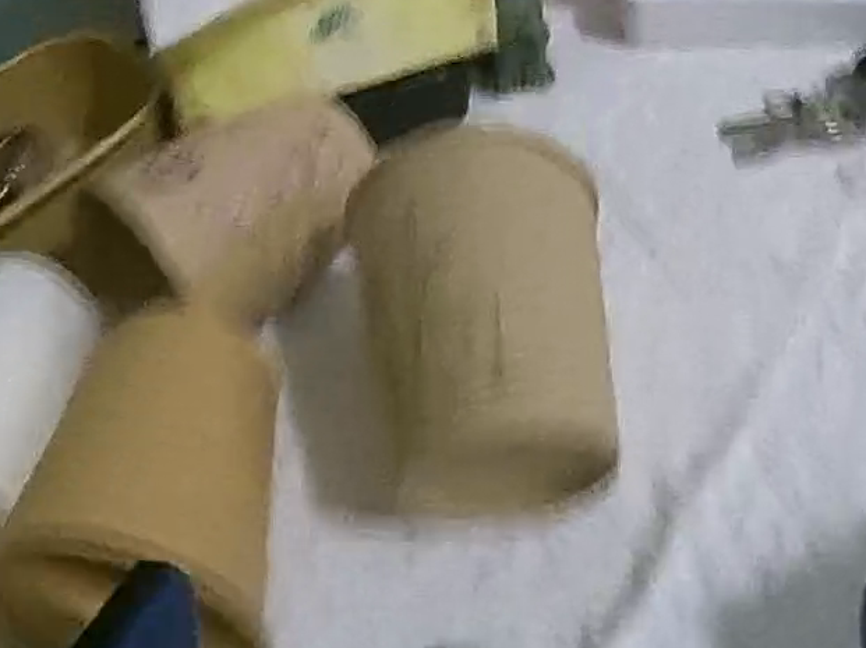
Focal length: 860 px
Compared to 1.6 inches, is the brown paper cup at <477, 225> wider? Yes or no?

yes

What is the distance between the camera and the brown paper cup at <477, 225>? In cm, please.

around 21.5 centimeters

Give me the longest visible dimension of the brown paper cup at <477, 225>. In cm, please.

around 10.5 centimeters

